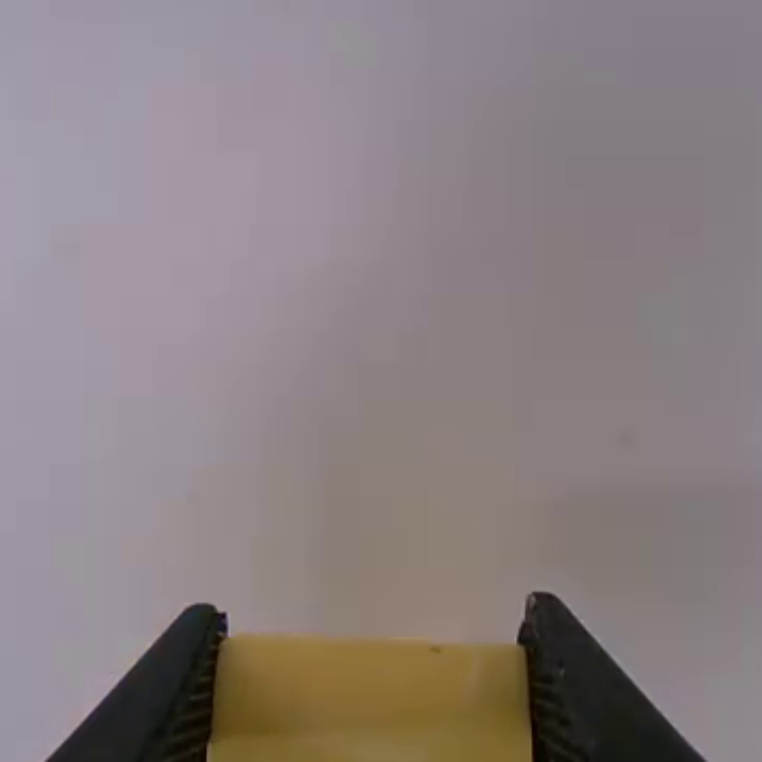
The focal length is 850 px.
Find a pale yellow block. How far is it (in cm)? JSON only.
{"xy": [394, 741], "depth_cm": 8.2}
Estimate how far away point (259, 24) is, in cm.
11.3
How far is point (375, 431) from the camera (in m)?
0.124
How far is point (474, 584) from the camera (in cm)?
12.7
